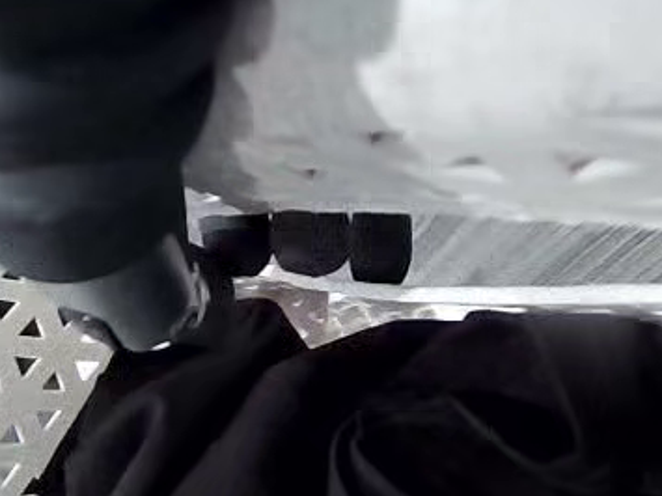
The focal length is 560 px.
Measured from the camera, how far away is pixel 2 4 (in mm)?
39

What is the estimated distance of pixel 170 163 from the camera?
0.063 m

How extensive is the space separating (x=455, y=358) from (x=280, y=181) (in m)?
0.081

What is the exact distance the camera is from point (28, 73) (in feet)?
0.145

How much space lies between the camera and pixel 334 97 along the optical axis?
0.063 m

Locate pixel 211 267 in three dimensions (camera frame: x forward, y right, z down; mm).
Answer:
(122, -25, 4)

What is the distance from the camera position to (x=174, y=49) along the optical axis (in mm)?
51

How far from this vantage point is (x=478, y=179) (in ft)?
0.240

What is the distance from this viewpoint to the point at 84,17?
4.3cm

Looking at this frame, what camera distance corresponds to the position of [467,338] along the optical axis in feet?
0.506

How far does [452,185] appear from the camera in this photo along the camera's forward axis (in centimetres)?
7.7

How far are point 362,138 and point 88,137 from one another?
0.032m

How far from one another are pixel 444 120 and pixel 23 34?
0.040 metres

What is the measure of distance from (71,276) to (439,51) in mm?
52

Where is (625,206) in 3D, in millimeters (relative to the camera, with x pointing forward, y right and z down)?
(72, 38, -5)

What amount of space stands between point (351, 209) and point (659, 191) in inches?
2.09

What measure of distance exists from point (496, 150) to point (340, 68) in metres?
0.021

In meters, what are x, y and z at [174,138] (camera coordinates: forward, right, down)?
(0.061, -0.017, -0.012)
